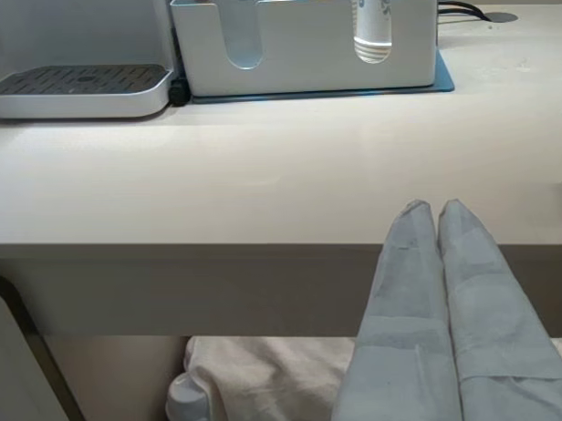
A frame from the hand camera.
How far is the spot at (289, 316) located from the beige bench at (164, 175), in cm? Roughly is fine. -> 17 cm.
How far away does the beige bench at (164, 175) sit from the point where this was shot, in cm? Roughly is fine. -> 56 cm.
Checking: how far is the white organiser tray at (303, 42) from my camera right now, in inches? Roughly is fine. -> 26 in.
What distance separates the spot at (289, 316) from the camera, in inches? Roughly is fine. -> 19 in.
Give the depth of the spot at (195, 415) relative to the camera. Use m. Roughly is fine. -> 0.75 m.
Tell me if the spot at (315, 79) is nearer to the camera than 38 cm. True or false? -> False.
